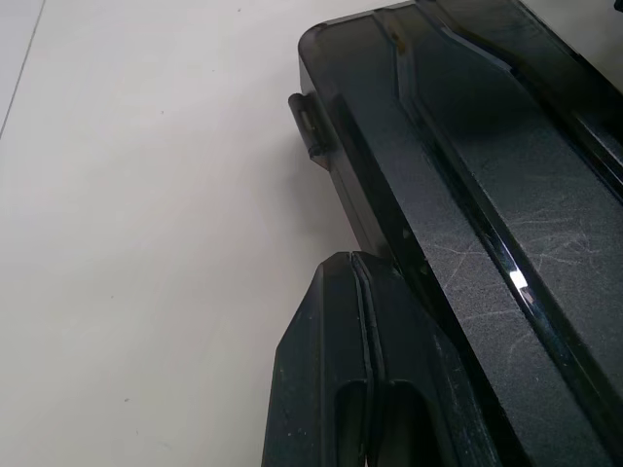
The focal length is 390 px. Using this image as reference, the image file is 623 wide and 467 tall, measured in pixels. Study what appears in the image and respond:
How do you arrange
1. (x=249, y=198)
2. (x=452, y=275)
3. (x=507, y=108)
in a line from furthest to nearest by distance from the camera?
(x=249, y=198), (x=507, y=108), (x=452, y=275)

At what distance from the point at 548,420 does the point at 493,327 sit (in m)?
0.017

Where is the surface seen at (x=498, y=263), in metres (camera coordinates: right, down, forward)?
(0.039, 0.006, 0.079)

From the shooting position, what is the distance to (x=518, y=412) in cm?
6.6

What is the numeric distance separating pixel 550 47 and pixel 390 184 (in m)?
0.068

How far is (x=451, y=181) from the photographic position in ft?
0.300

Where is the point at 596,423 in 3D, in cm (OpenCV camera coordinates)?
(4.7, 3.2, 6.3)

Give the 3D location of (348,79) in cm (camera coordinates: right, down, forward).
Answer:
(1.1, -4.6, 11.4)

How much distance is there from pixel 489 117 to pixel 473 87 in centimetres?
1.2

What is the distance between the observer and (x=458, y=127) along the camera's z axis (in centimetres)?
10.0

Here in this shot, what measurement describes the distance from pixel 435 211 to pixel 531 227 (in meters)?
0.020

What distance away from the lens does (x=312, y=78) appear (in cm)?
11.9

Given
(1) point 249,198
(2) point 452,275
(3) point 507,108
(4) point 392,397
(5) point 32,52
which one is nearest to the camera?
(4) point 392,397

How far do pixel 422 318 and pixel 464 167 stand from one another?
4.4cm

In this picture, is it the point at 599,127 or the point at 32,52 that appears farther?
the point at 32,52

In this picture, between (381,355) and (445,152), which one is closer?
(381,355)

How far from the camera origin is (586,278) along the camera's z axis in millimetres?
76

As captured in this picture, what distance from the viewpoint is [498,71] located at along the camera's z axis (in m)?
0.109

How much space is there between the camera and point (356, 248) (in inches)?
4.95

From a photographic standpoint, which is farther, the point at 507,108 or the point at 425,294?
the point at 507,108

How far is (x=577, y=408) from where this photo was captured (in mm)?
65

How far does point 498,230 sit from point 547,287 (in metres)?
0.015

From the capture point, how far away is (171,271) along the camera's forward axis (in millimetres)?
132
